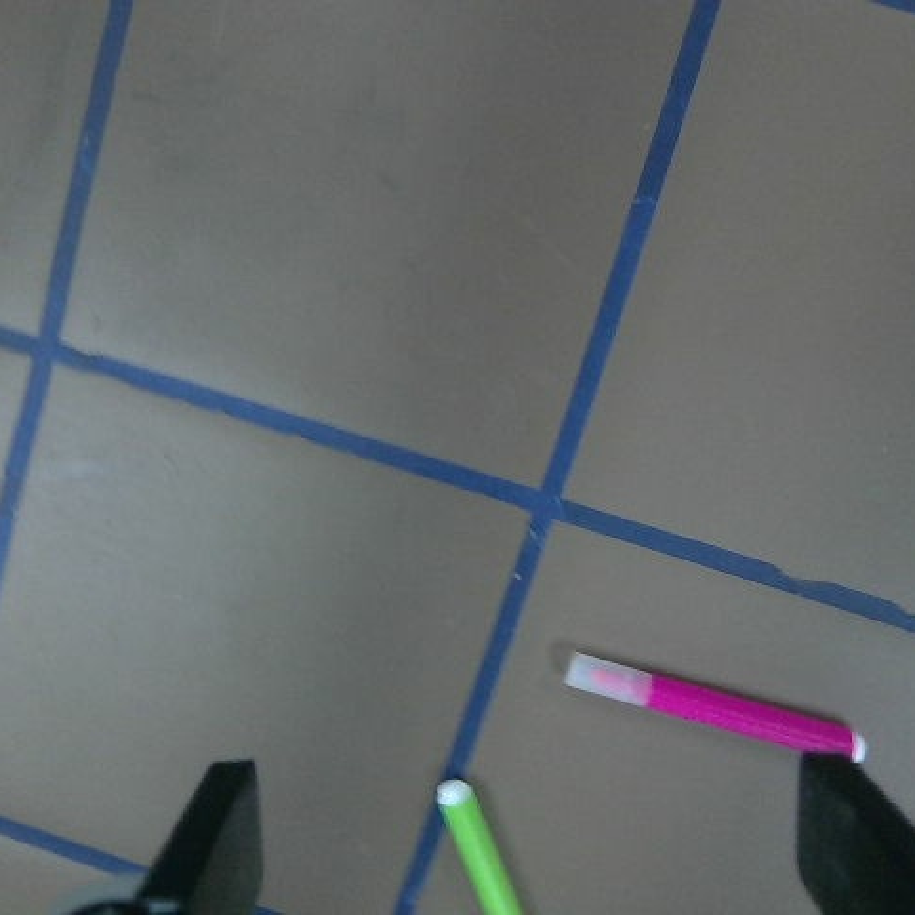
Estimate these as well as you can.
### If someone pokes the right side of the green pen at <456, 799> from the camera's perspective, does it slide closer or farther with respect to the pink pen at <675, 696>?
farther

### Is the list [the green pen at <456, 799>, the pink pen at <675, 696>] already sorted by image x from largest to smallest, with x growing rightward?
no

